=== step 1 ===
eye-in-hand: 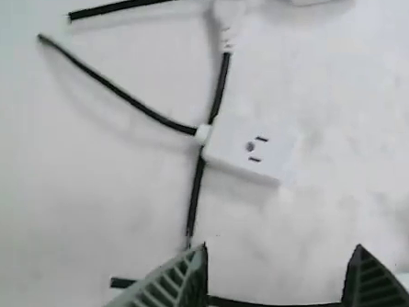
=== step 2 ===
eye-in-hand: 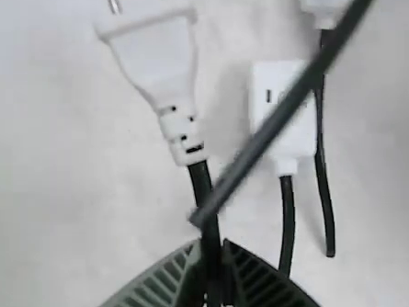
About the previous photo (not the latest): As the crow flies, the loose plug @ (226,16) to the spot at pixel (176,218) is 12 centimetres.
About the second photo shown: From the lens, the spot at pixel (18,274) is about 25 centimetres away.
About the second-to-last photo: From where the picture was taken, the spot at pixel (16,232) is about 23 centimetres away.
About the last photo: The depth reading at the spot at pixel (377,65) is 19 centimetres.
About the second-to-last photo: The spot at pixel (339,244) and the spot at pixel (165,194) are 10 centimetres apart.
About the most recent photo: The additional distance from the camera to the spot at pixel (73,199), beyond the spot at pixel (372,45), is 4 centimetres.
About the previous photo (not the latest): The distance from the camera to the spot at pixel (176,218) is 22 centimetres.
